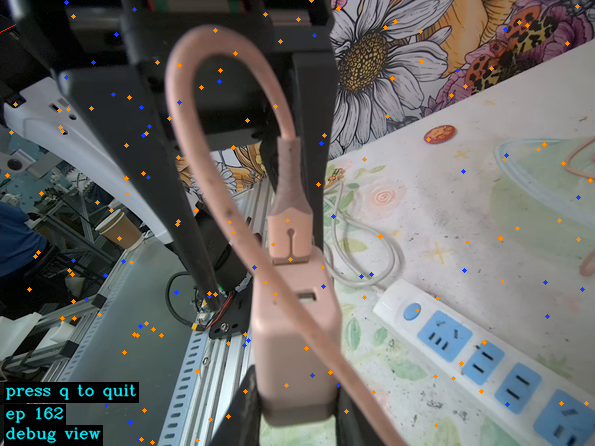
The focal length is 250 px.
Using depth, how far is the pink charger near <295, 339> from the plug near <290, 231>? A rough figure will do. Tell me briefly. Somewhere around 31 millimetres.
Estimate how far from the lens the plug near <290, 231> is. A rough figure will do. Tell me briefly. About 81 millimetres from the camera.
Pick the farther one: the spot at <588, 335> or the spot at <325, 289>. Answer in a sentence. The spot at <588, 335> is the more distant one.
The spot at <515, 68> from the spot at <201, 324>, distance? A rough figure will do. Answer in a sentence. They're about 756 millimetres apart.
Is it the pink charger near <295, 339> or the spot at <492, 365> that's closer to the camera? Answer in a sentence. The closer one is the pink charger near <295, 339>.
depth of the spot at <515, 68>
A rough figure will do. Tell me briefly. Roughly 517 millimetres.
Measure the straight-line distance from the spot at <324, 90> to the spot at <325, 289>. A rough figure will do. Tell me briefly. roughly 72 millimetres
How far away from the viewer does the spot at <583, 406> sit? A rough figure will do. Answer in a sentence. The spot at <583, 406> sits about 160 millimetres away.
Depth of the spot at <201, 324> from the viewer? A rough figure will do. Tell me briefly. 409 millimetres from the camera.
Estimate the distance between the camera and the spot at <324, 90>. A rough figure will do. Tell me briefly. 99 millimetres.
